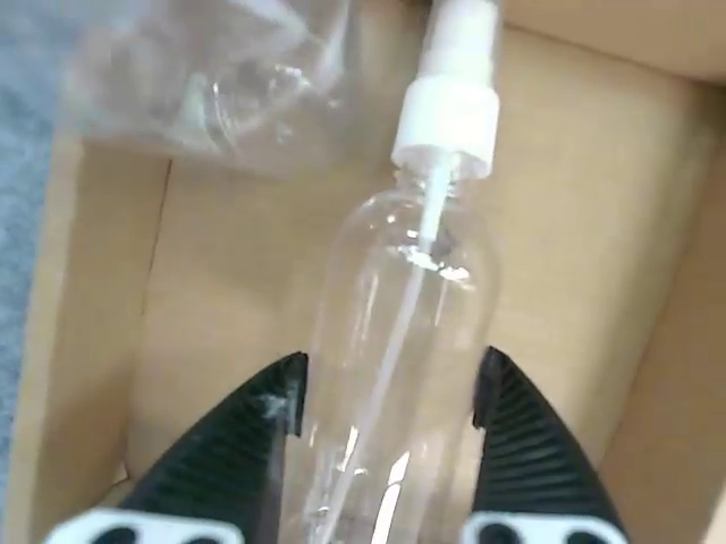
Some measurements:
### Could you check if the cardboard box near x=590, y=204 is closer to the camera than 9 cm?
no

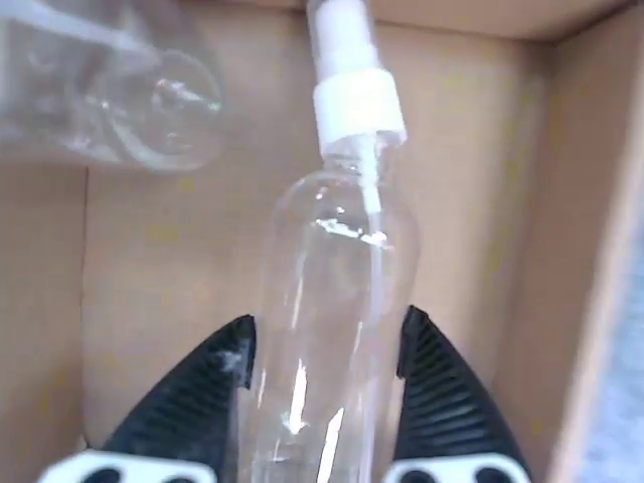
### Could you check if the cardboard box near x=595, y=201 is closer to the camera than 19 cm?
yes

